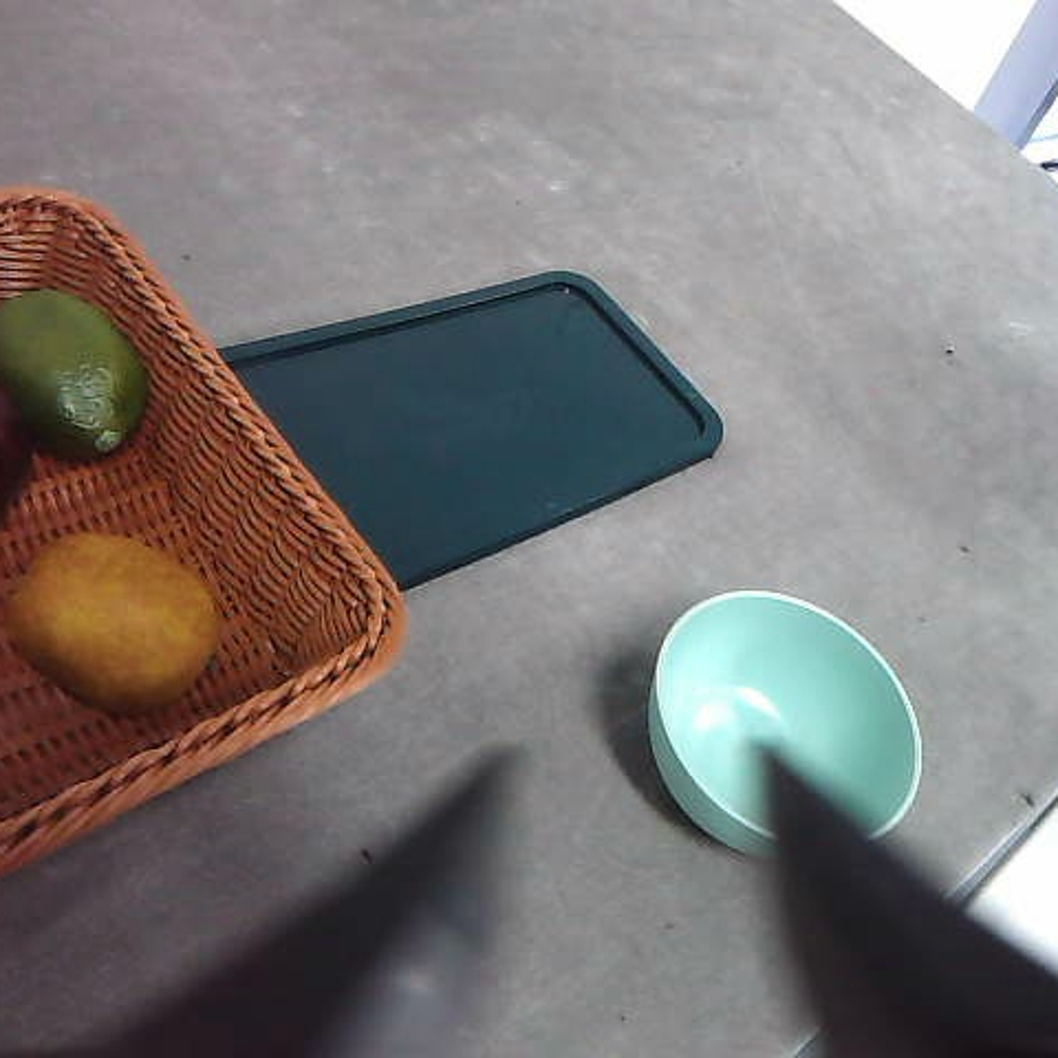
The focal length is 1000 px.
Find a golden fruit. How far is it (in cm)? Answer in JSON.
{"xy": [115, 622], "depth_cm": 34.6}
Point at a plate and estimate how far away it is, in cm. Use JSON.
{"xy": [468, 419], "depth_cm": 53.4}
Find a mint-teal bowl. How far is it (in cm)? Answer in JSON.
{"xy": [783, 717], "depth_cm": 46.8}
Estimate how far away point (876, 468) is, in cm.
62.7
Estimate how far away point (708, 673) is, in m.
0.460
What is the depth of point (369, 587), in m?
0.377
